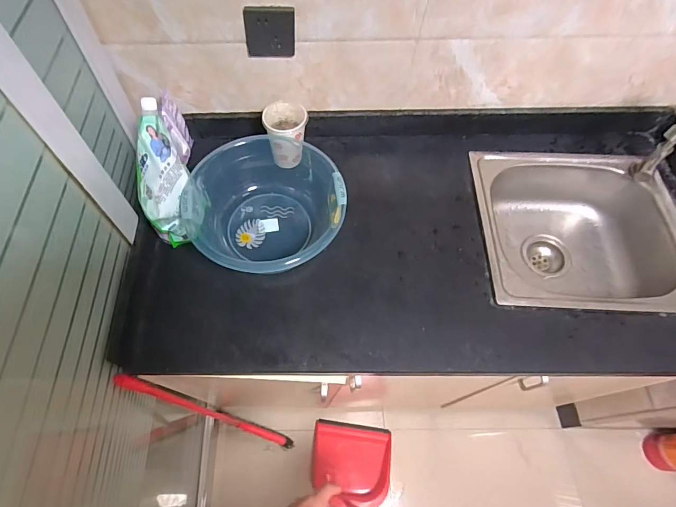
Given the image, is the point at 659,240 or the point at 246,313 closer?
the point at 246,313

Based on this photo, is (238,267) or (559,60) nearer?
(238,267)

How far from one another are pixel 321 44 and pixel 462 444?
133.2 centimetres

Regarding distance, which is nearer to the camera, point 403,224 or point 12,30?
point 12,30

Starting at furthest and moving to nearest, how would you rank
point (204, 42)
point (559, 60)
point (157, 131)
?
point (559, 60), point (204, 42), point (157, 131)

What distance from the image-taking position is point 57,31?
22.39 inches

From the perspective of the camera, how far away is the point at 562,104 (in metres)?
0.902

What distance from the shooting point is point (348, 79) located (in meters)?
0.791

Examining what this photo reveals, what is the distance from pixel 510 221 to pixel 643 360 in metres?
0.387

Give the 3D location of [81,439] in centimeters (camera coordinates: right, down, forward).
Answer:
(-37.5, 27.2, 53.4)

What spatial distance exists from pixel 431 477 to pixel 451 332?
2.897 ft

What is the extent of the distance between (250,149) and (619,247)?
85.8cm

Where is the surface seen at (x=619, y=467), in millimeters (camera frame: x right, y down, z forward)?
(942, 723, 1394)

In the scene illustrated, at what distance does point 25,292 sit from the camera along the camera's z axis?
43.0cm

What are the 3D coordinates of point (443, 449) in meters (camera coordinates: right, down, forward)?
(0.358, 0.678, 1.375)

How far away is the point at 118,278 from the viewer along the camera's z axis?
0.649 m

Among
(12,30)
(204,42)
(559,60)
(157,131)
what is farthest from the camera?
(559,60)

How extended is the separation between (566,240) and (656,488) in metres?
1.020

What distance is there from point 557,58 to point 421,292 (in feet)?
1.737

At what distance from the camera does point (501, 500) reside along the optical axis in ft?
4.446

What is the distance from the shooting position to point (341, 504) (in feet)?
3.900

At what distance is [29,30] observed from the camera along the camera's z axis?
51.1cm

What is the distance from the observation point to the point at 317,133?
0.891 metres
